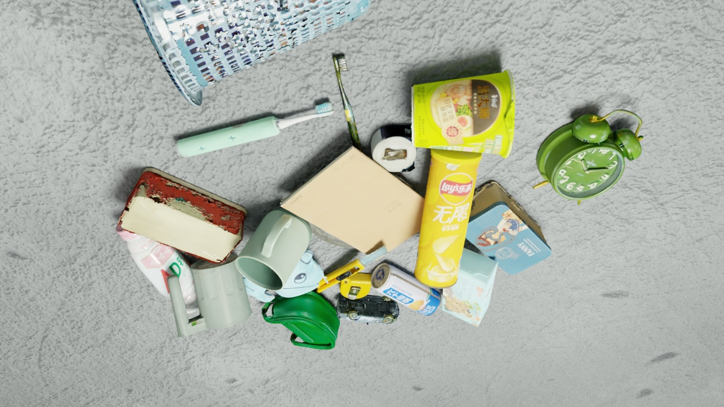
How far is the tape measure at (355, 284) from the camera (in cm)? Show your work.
Opposite edges: (339, 285), (371, 285)
Physical size ≈ 5.8 cm
Apparent size = 371 − 339 = 32 px
Focal length ≈ 520 px
Distance = focal length × physical size ÷ apparent size = 520 × 5.8 ÷ 32 = 94.2 cm
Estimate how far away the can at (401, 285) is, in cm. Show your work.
Opposite edges: (372, 271), (438, 306)
Physical size ≈ 13.6 cm
Apparent size = √((438 − 372)² + (306 − 271)²) = 75 px
Distance = focal length × physical size ÷ apparent size = 520 × 13.6 ÷ 75 = 94.3 cm
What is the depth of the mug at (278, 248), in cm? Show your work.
Opposite edges: (295, 215), (254, 283)
Physical size ≈ 12.0 cm
Apparent size = √((295 − 254)² + (283 − 215)²) = 79 px
Distance = focal length × physical size ÷ apparent size = 520 × 12.0 ÷ 79 = 79.0 cm
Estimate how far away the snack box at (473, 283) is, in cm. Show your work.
Opposite edges: (486, 256), (457, 318)
Physical size ≈ 12.0 cm
Apparent size = √((486 − 457)² + (318 − 256)²) = 68 px
Distance = focal length × physical size ÷ apparent size = 520 × 12.0 ÷ 68 = 91.8 cm
